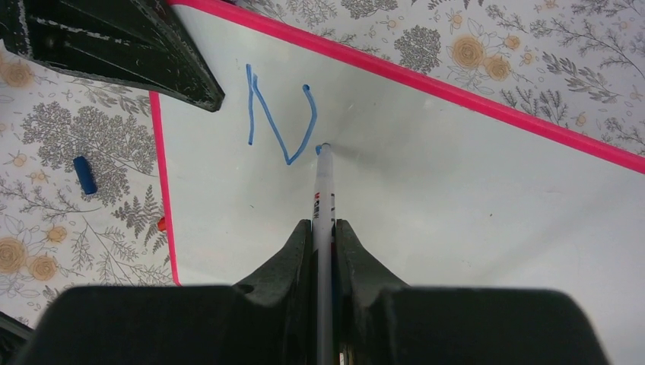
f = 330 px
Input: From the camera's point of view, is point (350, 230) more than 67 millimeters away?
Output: Yes
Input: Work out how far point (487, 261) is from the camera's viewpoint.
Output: It's 210 millimeters away.
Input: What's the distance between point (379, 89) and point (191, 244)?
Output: About 207 millimeters.
